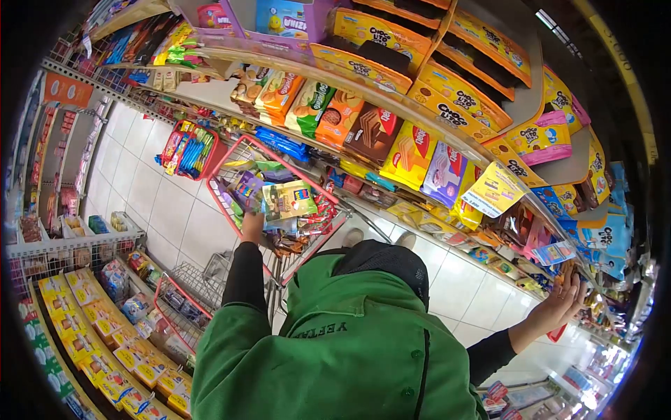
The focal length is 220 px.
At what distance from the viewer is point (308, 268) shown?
1.433 ft

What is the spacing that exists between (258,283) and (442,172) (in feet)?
1.399

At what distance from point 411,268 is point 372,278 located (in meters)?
0.083

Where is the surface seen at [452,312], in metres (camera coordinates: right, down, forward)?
(0.754, 0.638, 1.129)

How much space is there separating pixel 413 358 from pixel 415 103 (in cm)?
27.3

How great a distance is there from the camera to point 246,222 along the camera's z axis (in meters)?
0.494

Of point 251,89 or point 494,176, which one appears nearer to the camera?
point 494,176

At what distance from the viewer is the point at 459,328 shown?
112.5 centimetres

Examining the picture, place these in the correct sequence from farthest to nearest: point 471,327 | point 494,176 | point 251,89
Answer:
point 471,327, point 251,89, point 494,176

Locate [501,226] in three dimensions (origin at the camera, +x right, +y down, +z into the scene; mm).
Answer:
(315, 25, 317)

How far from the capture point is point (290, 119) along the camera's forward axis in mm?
394

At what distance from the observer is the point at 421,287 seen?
0.368m

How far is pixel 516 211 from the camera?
0.309m

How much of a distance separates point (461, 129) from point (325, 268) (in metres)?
0.334

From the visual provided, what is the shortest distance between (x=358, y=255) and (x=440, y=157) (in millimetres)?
261

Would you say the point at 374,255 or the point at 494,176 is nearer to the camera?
the point at 494,176

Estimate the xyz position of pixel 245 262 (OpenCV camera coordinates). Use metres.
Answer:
(-0.171, 0.095, 0.379)

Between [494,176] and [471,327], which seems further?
[471,327]

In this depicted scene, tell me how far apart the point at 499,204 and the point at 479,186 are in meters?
0.047

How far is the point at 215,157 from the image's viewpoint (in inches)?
39.76

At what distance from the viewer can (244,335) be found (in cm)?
20.4

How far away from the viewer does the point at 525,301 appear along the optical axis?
113.8 cm

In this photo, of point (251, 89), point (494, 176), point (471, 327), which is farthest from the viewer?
point (471, 327)
